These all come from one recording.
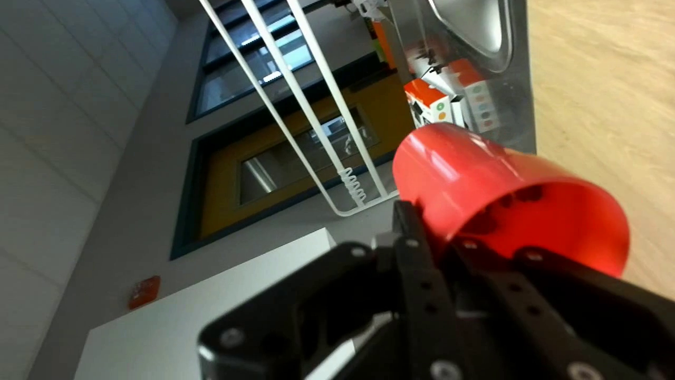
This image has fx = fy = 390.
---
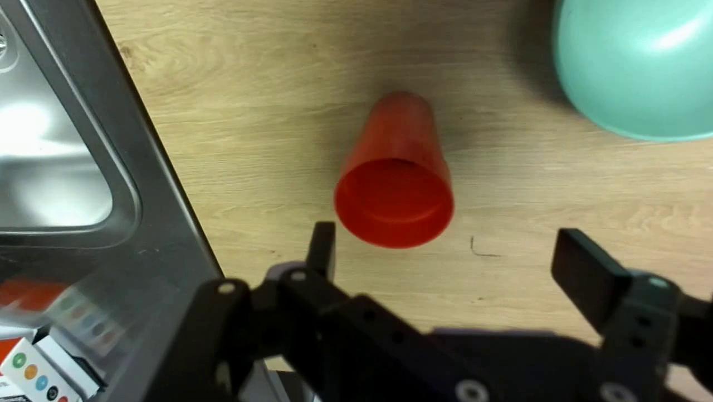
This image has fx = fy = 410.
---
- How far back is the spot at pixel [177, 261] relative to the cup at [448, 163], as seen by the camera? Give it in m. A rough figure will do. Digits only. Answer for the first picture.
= 1.9
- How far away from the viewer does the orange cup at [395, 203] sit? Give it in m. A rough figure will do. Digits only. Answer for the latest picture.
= 0.3
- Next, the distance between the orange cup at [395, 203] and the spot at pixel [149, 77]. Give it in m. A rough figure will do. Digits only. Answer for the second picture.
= 0.2
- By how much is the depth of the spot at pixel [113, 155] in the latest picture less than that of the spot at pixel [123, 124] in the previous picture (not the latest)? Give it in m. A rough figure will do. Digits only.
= 2.6
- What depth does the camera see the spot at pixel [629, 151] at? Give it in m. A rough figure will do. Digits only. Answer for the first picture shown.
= 0.4
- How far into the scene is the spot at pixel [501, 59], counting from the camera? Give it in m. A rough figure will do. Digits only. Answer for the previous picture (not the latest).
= 0.7
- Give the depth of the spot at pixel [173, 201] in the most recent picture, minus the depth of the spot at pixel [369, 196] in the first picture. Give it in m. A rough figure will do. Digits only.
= -1.7
